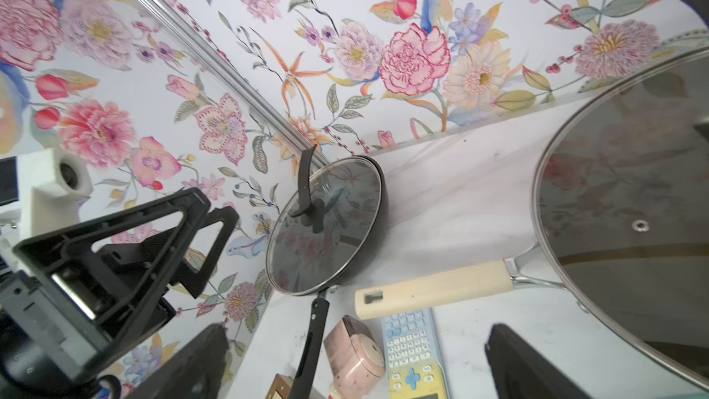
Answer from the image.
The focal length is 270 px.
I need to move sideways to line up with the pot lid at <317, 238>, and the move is 8.0 cm to the left.
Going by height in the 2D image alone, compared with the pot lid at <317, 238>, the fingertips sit lower.
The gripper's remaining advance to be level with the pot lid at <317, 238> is 37.4 cm.
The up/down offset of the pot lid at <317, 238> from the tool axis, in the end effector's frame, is 23.5 cm down.
